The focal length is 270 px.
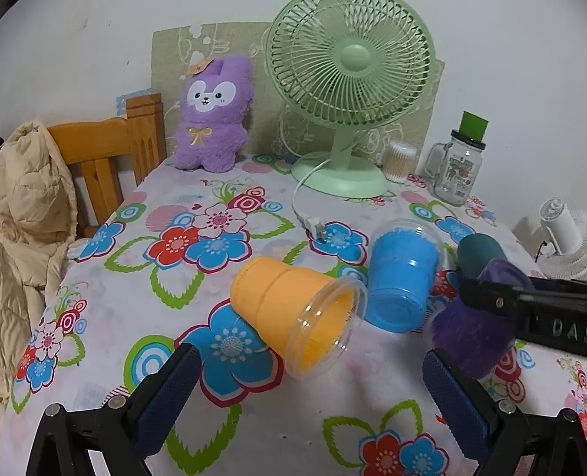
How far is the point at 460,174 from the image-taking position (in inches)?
16.49

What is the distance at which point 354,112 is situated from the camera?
12.46 inches

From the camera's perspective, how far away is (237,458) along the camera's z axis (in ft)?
0.40

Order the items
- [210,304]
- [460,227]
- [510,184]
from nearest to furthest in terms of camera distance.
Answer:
[210,304] → [460,227] → [510,184]

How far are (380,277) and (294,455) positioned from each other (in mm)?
149

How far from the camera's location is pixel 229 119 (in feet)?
1.37

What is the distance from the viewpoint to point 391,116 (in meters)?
0.33

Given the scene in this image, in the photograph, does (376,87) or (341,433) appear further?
(376,87)

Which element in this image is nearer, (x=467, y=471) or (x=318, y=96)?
(x=467, y=471)

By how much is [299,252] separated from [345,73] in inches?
8.77

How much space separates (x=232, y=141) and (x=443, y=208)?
393mm

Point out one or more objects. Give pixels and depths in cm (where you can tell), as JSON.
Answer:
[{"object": "green desk fan", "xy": [346, 93], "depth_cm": 29.3}, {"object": "purple plush toy", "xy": [214, 114], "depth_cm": 40.2}, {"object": "glass jar", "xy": [458, 169]}, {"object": "orange cup", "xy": [293, 309], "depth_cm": 14.8}, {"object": "beige jacket", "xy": [11, 243]}, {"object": "flowered tablecloth", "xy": [263, 421], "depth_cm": 14.4}]

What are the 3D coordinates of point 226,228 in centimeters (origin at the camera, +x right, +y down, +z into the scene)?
(-8.0, -1.2, 31.6)

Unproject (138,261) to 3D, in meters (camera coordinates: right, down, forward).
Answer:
(-0.170, 0.021, 0.255)

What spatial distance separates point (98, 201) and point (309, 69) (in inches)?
22.84

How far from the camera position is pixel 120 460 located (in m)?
0.04

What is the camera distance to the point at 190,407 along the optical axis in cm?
14.5

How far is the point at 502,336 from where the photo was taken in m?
0.12
